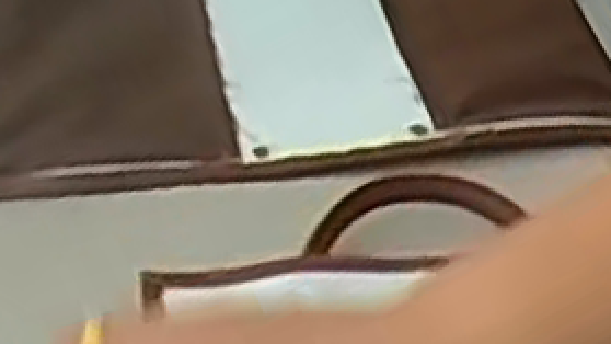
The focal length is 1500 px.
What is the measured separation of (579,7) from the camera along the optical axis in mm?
810

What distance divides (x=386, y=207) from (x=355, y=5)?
19.6 centimetres

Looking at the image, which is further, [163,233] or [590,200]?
[163,233]

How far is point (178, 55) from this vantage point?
754 mm

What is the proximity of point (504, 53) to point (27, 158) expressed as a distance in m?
0.244

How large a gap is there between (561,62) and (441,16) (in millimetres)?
67

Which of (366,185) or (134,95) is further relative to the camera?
(134,95)

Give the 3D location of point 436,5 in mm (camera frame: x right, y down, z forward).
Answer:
(68, -86, 776)

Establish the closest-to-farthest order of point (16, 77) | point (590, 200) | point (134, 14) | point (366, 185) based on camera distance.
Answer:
point (590, 200) → point (366, 185) → point (16, 77) → point (134, 14)

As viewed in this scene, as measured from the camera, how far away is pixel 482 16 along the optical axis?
30.48 inches

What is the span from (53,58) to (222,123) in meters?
0.086

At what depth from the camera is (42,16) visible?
28.88 inches

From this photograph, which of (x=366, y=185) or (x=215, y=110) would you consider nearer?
(x=366, y=185)

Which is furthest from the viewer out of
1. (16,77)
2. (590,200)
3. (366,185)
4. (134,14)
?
(134,14)

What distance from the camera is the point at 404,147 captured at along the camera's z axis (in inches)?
26.12

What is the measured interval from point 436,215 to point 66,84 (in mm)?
187

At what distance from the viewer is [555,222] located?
0.424 metres

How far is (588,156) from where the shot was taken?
2.233 feet

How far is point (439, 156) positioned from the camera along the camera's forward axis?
2.170ft

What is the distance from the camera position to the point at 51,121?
66.3 cm

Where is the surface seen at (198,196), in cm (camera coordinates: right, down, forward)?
(-4.7, 1.1, 65.6)

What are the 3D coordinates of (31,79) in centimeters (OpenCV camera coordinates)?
(-12.7, -4.3, 69.3)
